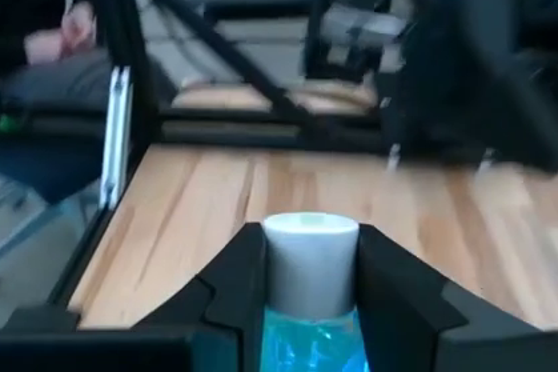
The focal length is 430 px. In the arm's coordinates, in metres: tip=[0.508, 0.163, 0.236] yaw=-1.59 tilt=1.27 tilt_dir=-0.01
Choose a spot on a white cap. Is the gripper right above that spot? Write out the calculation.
White cap: pixel (310, 259)
Spot straight below the gripper: (309, 241)
Gap right in the image ≈ -0.001 m
Gap up in the image ≈ -0.016 m
Image right, in the arm's axes = (cos(yaw), sin(yaw)) = (cos(-1.59), sin(-1.59)) = (-0.019, -1.000)
Image up, in the arm's axes = (-sin(yaw), cos(yaw)) = (1.000, -0.019)
Move = gap right * image right + gap up * image up = -0.001 * (-0.019, -1.000) + (-0.016) * (1.000, -0.019) = (-0.016, 0.001) m
Goal = tip + move = (0.508, 0.163) + (-0.016, 0.001) = (0.492, 0.164) m
Distance to move = sqrt((-0.016)^2 + 0.001^2) = 0.016 m
Lined up (within 0.02 m)? 0.016 < 0.02, so yes
